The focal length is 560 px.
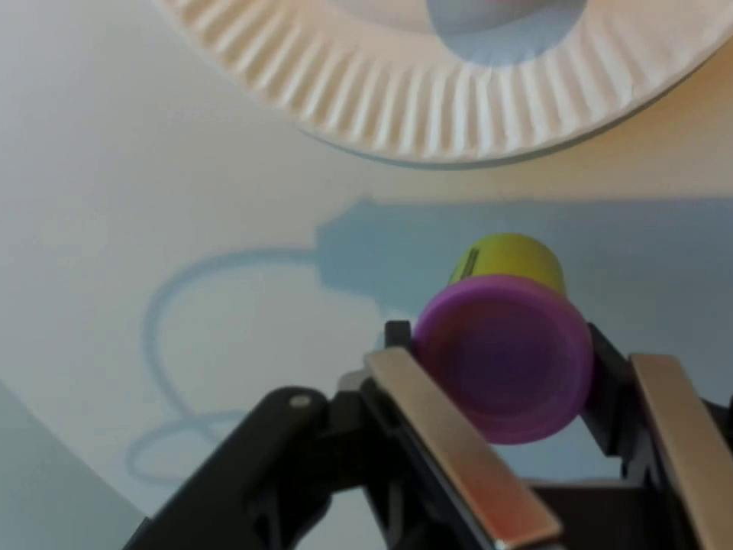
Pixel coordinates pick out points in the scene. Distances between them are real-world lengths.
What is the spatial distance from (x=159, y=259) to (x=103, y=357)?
0.247 ft

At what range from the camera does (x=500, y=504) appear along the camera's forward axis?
7.7 centimetres

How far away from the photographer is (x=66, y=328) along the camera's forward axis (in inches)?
11.63

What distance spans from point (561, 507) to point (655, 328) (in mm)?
164

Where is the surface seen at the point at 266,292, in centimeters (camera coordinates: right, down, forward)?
(-4.6, 0.8, 25.8)

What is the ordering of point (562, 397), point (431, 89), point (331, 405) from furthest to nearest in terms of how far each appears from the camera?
point (431, 89) > point (562, 397) > point (331, 405)

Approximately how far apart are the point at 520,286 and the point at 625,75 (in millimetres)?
81

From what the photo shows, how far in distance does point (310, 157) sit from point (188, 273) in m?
0.085

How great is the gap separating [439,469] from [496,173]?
145 mm

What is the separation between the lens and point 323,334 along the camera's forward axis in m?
0.262

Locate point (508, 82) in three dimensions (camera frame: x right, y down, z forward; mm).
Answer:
(47, -64, 184)

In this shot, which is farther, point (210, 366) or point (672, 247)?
point (210, 366)

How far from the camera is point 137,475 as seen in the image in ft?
1.101

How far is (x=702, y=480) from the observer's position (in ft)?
0.277

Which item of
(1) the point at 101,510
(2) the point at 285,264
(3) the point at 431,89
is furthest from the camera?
(1) the point at 101,510

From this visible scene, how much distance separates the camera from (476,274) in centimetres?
14.7

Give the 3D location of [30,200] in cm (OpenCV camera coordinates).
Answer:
(-15.3, -3.4, 26.3)

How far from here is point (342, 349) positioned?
0.263 meters

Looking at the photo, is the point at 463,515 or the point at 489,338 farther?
the point at 489,338

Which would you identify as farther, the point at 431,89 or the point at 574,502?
the point at 431,89

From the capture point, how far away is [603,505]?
0.088 metres

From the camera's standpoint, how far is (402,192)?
221 mm

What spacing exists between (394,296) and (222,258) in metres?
0.079
